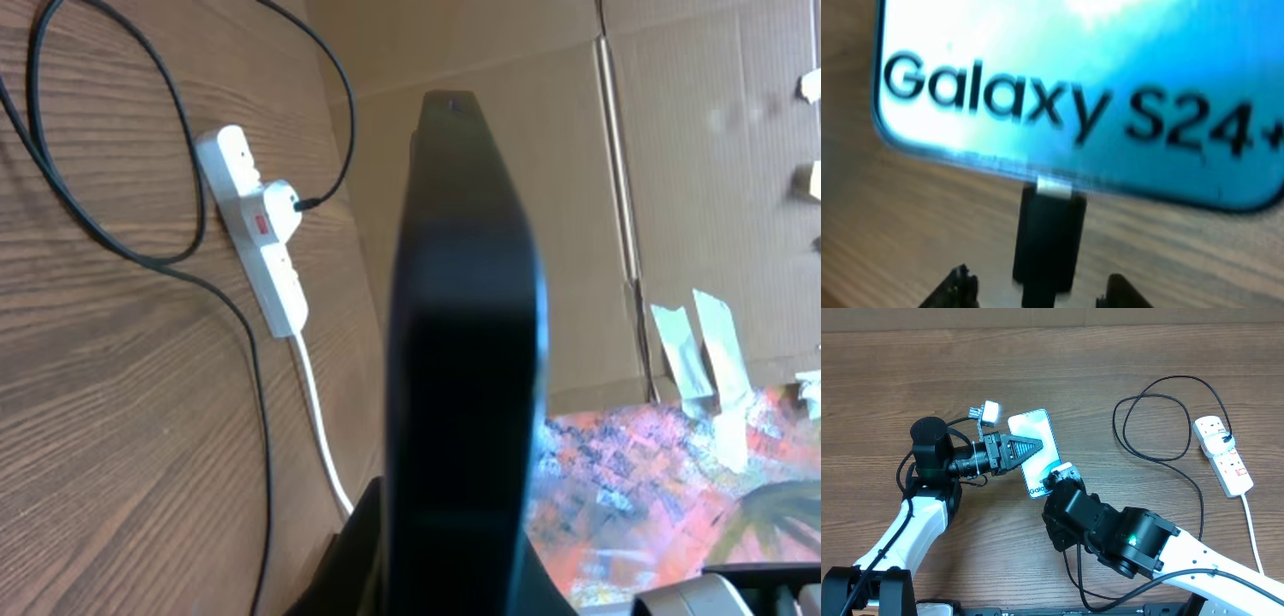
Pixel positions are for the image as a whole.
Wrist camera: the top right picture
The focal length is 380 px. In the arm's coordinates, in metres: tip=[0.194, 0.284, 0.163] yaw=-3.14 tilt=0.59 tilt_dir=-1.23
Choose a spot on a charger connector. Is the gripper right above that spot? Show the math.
Charger connector: pixel (1049, 231)
Going straight down, the gripper lands at: (1044, 292)
Gap right in the image: about 0.006 m
Gap up in the image: about 0.016 m
Image right, in the arm's axes = (cos(yaw), sin(yaw)) = (cos(-3.14), sin(-3.14)) = (-1.000, -0.002)
Image up, in the arm's axes = (-sin(yaw), cos(yaw)) = (0.002, -1.000)
Move = gap right * image right + gap up * image up = 0.006 * (-1.000, -0.002) + 0.016 * (0.002, -1.000) = (-0.006, -0.016) m
Target = tip + move = (0.194, 0.284) + (-0.006, -0.016) = (0.188, 0.268) m
Distance to move = sqrt((-0.006)^2 + (-0.016)^2) = 0.017 m
Lined up (within 0.02 m)? 0.017 < 0.02, so yes
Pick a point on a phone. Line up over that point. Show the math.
Phone: pixel (1108, 23)
Going straight down, the gripper lands at: (1044, 292)
Gap right in the image: about 0.018 m
Gap up in the image: about 0.049 m
Image right, in the arm's axes = (cos(yaw), sin(yaw)) = (cos(-3.14), sin(-3.14)) = (-1.000, -0.002)
Image up, in the arm's axes = (-sin(yaw), cos(yaw)) = (0.002, -1.000)
Move = gap right * image right + gap up * image up = 0.018 * (-1.000, -0.002) + 0.049 * (0.002, -1.000) = (-0.018, -0.049) m
Target = tip + move = (0.194, 0.284) + (-0.018, -0.049) = (0.176, 0.235) m
Distance to move = sqrt((-0.018)^2 + (-0.049)^2) = 0.052 m
Lined up before moving (within 0.02 m)? 0.052 >= 0.02, so no
